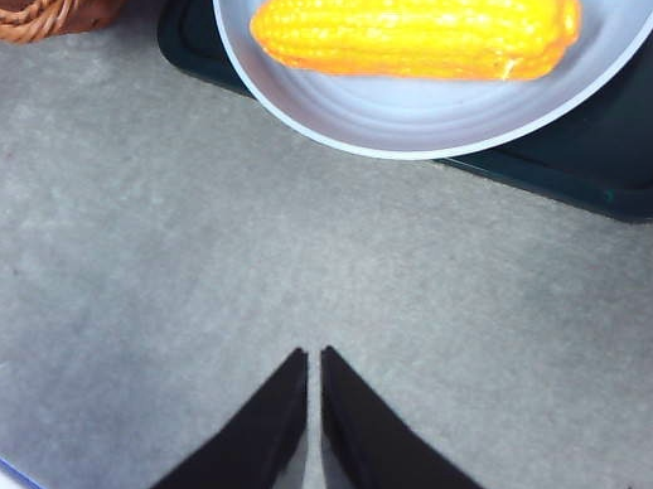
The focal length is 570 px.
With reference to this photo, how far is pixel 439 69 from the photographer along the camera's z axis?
0.228 m

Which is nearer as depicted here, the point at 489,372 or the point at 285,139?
the point at 489,372

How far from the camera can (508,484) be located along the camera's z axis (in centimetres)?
23.1

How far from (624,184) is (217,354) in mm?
192

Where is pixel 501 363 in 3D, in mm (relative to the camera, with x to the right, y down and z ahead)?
(72, 49, 238)

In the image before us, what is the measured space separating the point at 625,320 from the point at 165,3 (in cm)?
27.0

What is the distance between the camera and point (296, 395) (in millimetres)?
97

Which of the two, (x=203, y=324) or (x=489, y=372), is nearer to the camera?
(x=489, y=372)

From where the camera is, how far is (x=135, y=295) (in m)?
0.289

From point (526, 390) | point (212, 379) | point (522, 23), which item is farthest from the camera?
point (212, 379)

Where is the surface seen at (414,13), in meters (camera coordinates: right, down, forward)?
(0.034, -0.089, 0.217)

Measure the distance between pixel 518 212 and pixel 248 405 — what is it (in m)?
0.182

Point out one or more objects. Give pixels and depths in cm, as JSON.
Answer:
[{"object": "corn", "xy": [415, 22], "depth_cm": 21.8}]

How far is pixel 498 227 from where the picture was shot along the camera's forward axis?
0.246 meters

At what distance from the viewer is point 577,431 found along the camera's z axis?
0.745 ft

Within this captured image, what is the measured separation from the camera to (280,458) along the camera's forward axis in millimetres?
82

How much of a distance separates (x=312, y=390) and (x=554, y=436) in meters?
0.100

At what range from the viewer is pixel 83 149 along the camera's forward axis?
12.26 inches
